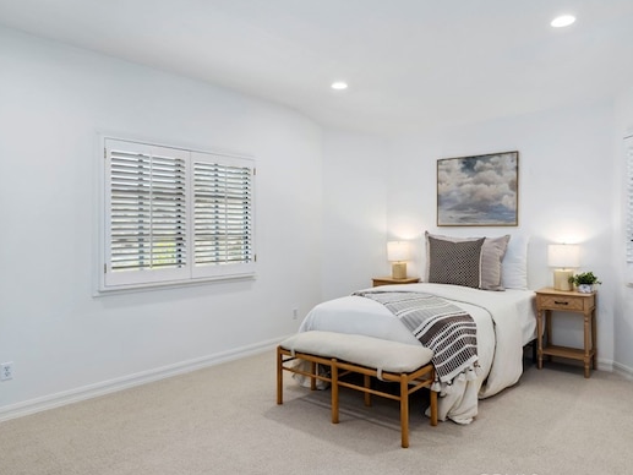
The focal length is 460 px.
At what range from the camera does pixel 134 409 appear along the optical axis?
3.27 metres

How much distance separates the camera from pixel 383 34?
2991 mm

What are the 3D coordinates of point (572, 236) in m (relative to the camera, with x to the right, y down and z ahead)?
(2.55, -0.01, 4.42)

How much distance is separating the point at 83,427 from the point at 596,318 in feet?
14.2

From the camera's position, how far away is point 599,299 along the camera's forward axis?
422cm

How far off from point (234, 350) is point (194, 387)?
802 mm

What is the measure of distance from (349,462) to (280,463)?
37cm

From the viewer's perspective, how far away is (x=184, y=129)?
4.05 meters

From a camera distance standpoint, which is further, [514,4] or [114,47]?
[114,47]

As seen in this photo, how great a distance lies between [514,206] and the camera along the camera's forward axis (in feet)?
15.7

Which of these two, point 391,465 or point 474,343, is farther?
point 474,343

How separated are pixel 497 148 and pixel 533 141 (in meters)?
0.38

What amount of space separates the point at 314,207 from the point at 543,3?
325 cm

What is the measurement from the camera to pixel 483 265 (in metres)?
4.40

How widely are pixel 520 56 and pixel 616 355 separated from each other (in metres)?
2.79

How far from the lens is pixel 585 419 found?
2.96 meters

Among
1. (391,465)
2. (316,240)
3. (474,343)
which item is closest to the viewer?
(391,465)

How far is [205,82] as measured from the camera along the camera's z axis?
13.7 ft

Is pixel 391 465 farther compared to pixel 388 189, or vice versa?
pixel 388 189

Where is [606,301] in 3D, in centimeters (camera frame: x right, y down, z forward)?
(273, 61, 418)

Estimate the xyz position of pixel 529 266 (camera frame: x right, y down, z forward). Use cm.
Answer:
(223, 30, 468)

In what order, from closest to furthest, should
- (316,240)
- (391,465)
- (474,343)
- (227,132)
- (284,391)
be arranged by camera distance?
(391,465) → (474,343) → (284,391) → (227,132) → (316,240)

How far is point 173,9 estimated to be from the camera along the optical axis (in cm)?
275
